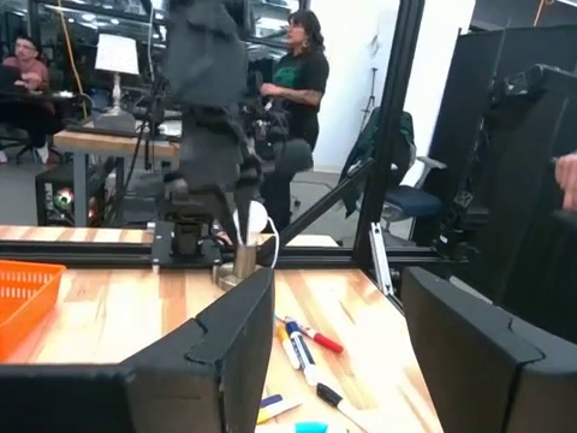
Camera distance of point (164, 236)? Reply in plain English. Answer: Point (164, 236) lies at roughly 78.5 cm from the camera.
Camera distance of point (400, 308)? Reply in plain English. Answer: Point (400, 308) lies at roughly 68.9 cm from the camera.
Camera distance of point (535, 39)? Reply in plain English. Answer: Point (535, 39) lies at roughly 215.7 cm from the camera.
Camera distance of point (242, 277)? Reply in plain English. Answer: Point (242, 277) lies at roughly 68.9 cm from the camera.
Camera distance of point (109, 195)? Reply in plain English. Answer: Point (109, 195) lies at roughly 276.6 cm from the camera.
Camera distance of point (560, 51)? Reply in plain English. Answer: Point (560, 51) lies at roughly 201.6 cm from the camera.
